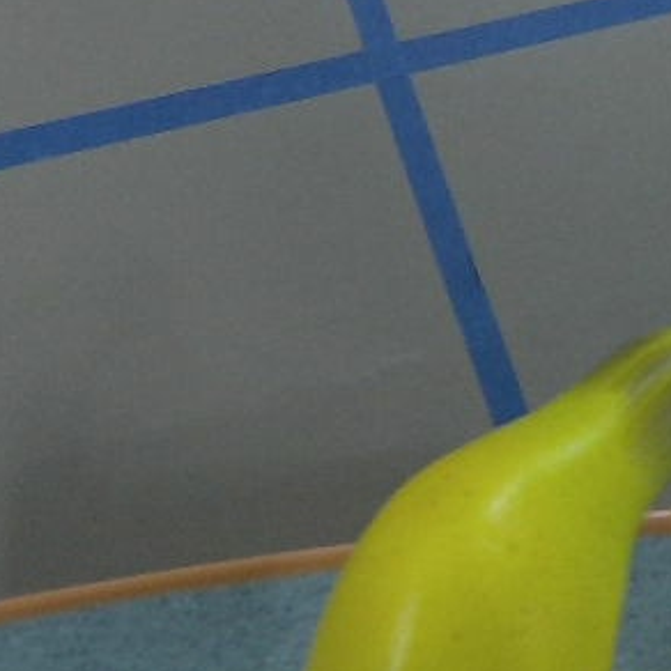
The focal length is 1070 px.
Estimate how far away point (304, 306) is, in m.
0.279
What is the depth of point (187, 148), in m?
0.288
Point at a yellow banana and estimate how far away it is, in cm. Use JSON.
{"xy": [463, 649], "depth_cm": 14.7}
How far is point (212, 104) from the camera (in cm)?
29.2
